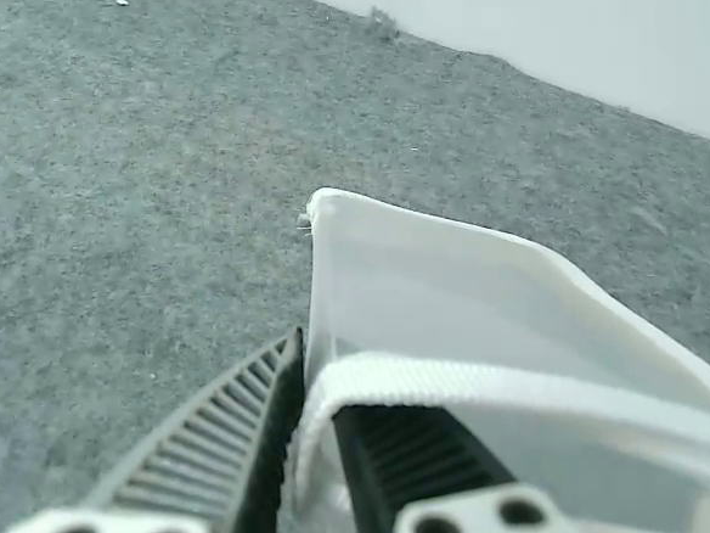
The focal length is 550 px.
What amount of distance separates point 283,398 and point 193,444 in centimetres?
2.1

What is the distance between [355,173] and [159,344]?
17.0cm

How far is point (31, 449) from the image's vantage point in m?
0.216

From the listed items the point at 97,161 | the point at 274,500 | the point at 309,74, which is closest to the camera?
the point at 274,500

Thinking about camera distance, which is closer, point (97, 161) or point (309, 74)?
point (97, 161)

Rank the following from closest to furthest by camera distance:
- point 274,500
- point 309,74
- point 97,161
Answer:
point 274,500
point 97,161
point 309,74

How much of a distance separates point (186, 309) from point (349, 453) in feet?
0.605

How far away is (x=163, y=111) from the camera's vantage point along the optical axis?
0.364 m

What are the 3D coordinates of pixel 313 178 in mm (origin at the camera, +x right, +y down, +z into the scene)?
(-26, -55, 344)

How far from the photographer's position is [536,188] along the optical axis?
376 millimetres

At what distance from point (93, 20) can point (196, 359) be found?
0.330 m

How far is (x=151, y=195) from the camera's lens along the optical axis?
31.0 centimetres

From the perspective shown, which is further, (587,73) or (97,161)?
(587,73)

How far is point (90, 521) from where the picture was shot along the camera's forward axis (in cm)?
7.1

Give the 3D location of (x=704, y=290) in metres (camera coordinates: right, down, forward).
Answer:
(0.214, 0.014, 0.334)

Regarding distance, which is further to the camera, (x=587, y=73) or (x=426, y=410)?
(x=587, y=73)

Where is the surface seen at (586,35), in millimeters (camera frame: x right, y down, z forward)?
(193, -192, 457)

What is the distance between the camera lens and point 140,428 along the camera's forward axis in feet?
0.742

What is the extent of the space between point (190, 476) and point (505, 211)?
1.015 feet

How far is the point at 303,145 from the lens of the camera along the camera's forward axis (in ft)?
1.196

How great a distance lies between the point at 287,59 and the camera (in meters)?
0.437

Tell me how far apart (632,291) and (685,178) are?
133 mm

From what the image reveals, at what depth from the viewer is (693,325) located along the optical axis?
12.53 inches
